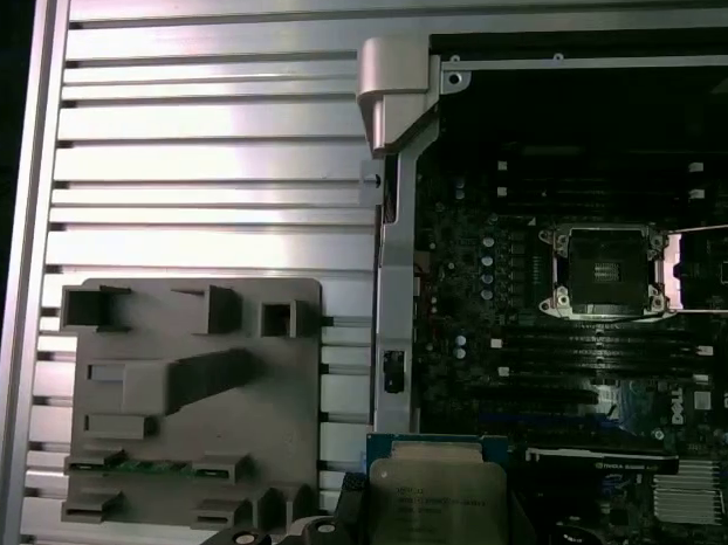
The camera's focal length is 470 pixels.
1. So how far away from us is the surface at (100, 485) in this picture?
~37.4 centimetres
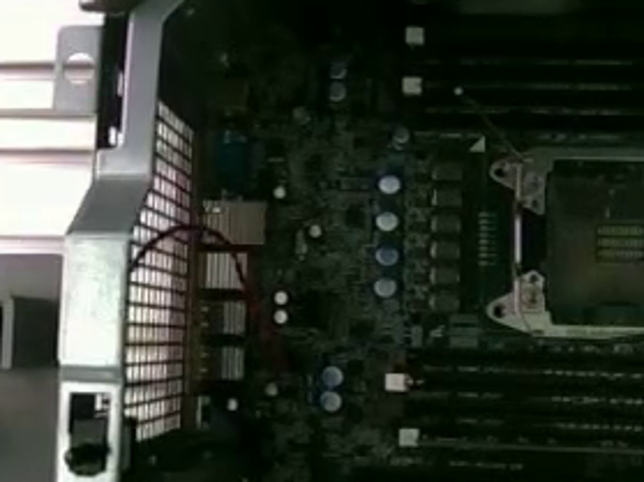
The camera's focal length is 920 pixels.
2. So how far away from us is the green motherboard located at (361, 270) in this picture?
~36.6 centimetres
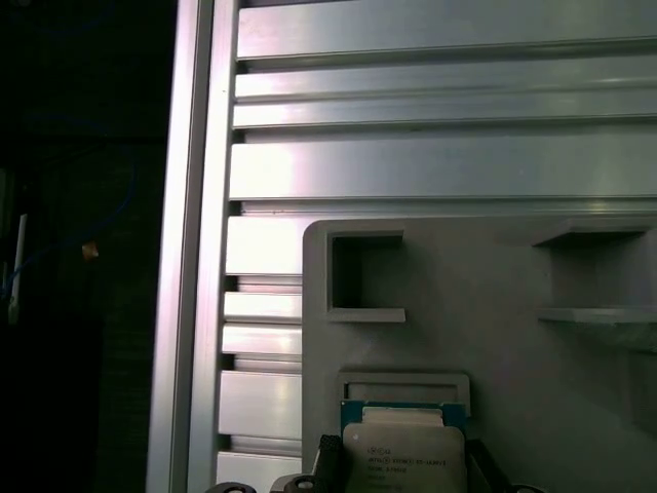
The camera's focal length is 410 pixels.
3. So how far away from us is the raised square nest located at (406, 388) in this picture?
~17.8 centimetres
